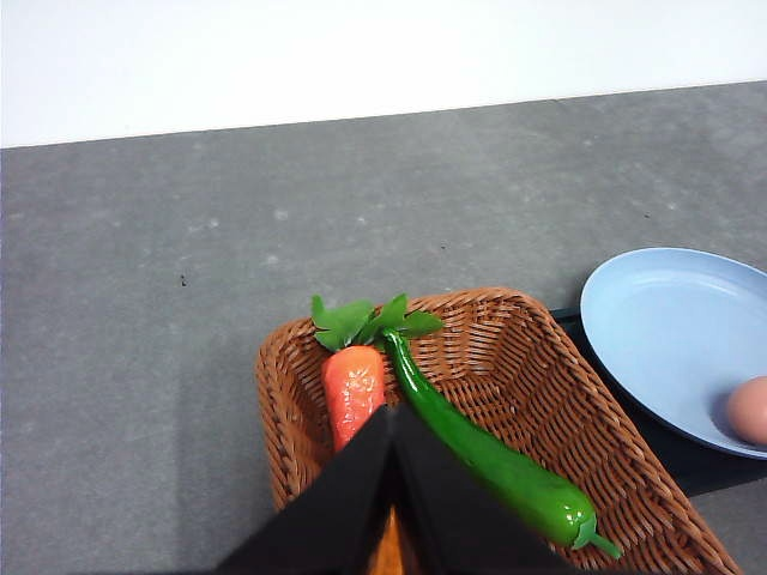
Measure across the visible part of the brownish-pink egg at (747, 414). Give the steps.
Physical size ≈ 4.1 cm
Opposite edges: (747, 381), (747, 440)
Size in the image = 440 - 381 = 59 px
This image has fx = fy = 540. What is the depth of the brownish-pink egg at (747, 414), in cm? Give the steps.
Distance = focal length × physical size / size in the image = 540 × 4.1 / 59 = 37.5 cm
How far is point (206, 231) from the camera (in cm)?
53.6
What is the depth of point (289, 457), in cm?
28.4
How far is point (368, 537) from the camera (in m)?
0.083
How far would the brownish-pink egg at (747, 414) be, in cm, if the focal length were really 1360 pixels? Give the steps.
Distance = focal length × physical size / size in the image = 1360 × 4.1 / 59 = 94.5 cm
